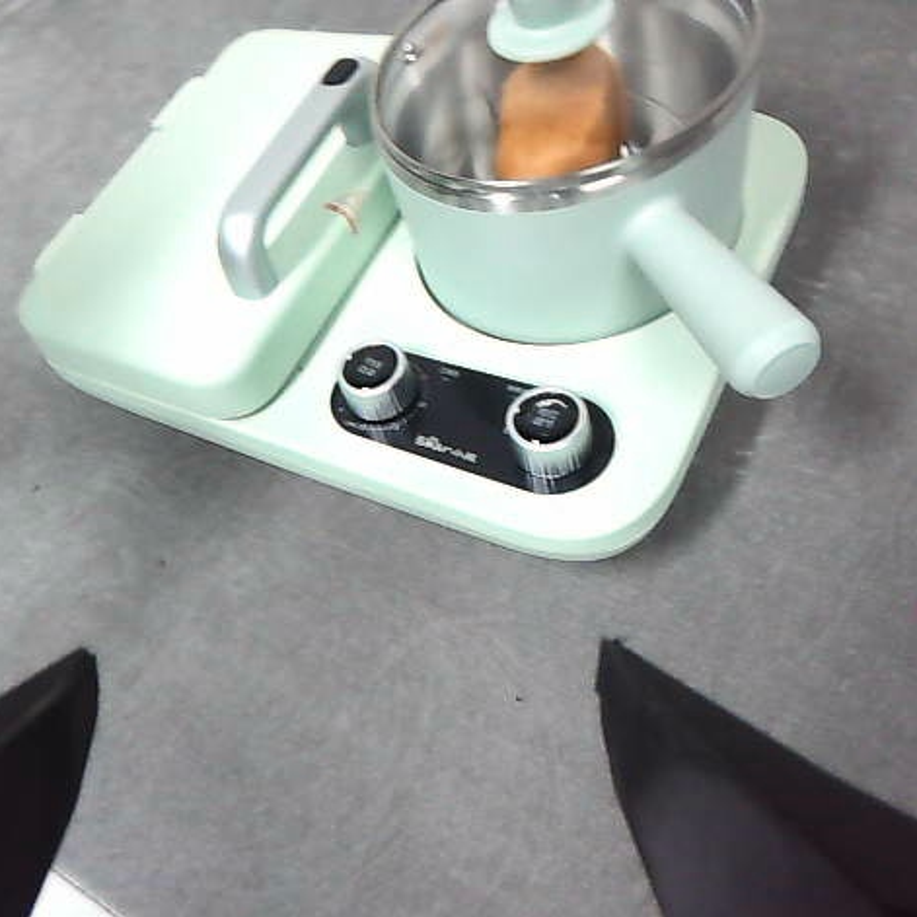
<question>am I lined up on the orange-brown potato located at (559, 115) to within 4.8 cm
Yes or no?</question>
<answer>no</answer>
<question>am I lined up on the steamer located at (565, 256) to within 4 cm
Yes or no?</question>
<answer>no</answer>
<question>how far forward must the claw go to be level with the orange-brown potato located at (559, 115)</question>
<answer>approx. 28.1 cm</answer>
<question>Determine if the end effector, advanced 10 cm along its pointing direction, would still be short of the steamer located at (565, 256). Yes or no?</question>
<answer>yes</answer>
